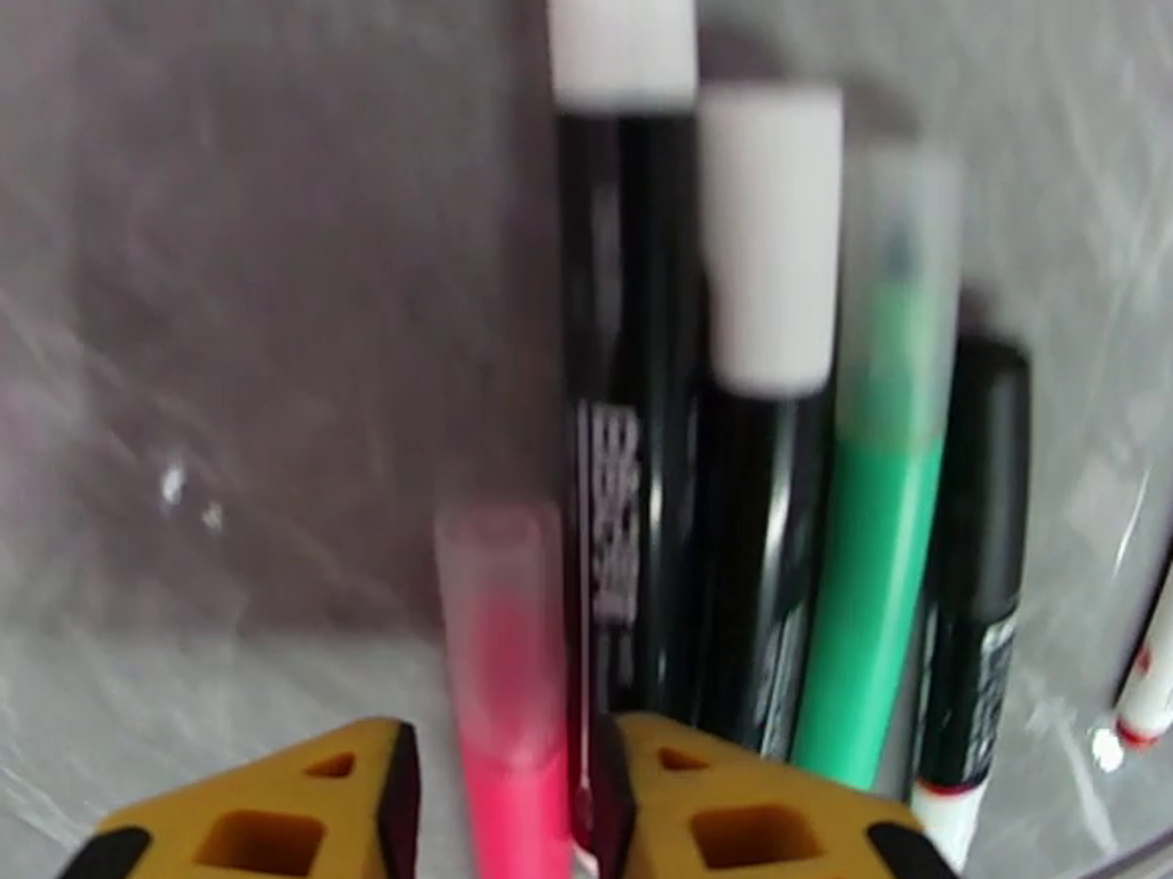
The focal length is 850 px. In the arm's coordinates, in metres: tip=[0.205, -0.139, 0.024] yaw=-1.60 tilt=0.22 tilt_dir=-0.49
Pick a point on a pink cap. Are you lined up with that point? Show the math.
Pink cap: pixel (497, 583)
Where the gripper would land: (526, 697)
Offset right in the image ≈ -0.003 m
Offset up in the image ≈ 0.017 m
Image right, in the arm's axes = (cos(yaw), sin(yaw)) = (cos(-1.60), sin(-1.60)) = (-0.029, -1.000)
Image up, in the arm's axes = (-sin(yaw), cos(yaw)) = (1.000, -0.029)
Move = offset right · image right + offset up · image up = -0.003 · (-0.029, -1.000) + 0.017 · (1.000, -0.029) = (0.017, 0.003) m
Target = tip + move = (0.205, -0.139) + (0.017, 0.003) = (0.222, -0.136) m
Length of the move = √(0.017² + 0.003²) = 0.017 m
Lined up (within 0.02 m)? 0.017 < 0.02, so yes
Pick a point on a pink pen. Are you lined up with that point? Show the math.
Pink pen: pixel (525, 847)
Where the gripper would land: (526, 697)
Offset right in the image ≈ 0.001 m
Offset up in the image ≈ -0.030 m
Image right, in the arm's axes = (cos(yaw), sin(yaw)) = (cos(-1.60), sin(-1.60)) = (-0.029, -1.000)
Image up, in the arm's axes = (-sin(yaw), cos(yaw)) = (1.000, -0.029)
Move = offset right · image right + offset up · image up = 0.001 · (-0.029, -1.000) + (-0.030) · (1.000, -0.029) = (-0.030, 0.000) m
Target = tip + move = (0.205, -0.139) + (-0.030, 0.000) = (0.175, -0.139) m
Length of the move = √((-0.030)² + 0.000²) = 0.030 m
Lined up (within 0.02 m)? 0.030 ≥ 0.02, so no
